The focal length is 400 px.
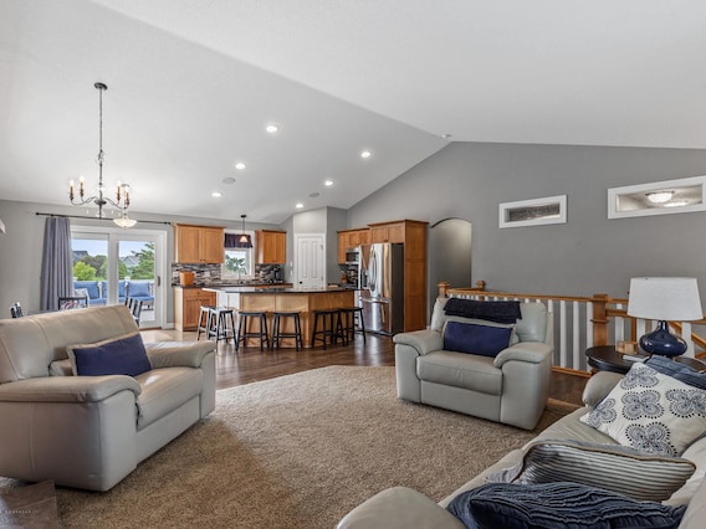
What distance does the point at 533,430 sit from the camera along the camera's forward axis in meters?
2.91

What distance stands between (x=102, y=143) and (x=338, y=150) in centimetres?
331

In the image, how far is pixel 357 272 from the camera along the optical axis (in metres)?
8.88

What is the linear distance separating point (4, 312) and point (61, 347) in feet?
18.2

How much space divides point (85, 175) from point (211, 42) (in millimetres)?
3906

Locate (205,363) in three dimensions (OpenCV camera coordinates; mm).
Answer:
(-1131, 759, 3047)

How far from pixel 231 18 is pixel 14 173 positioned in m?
4.94

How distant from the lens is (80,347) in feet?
8.04

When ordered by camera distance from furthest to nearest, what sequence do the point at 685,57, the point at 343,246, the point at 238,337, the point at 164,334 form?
the point at 343,246
the point at 164,334
the point at 238,337
the point at 685,57

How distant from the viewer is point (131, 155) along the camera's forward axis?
5.61 meters

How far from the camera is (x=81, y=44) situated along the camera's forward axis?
3.52 metres

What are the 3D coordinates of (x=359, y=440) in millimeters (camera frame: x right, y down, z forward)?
(49, 1227, 2758)

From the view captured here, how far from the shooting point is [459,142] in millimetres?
6781

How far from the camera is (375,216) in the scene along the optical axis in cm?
836

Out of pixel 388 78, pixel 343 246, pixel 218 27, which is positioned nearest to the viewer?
pixel 218 27

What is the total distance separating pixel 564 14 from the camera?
7.25 feet

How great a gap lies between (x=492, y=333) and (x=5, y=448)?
3.31 m

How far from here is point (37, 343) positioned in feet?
7.75

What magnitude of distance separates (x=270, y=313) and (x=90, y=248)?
154 inches

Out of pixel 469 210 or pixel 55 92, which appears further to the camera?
pixel 469 210

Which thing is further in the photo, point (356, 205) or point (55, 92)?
point (356, 205)

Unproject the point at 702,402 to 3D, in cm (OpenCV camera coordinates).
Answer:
(141, 56, 158)
